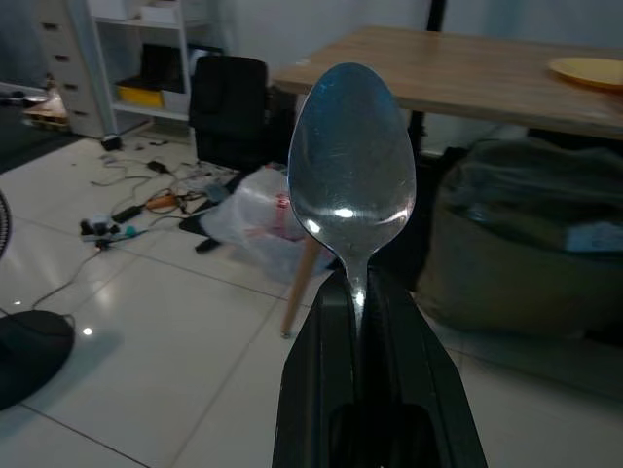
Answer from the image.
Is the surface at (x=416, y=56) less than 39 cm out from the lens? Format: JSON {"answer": false}
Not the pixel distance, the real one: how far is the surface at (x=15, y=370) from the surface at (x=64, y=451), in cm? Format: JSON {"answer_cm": 23.3}
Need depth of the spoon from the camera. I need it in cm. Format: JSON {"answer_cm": 11.9}
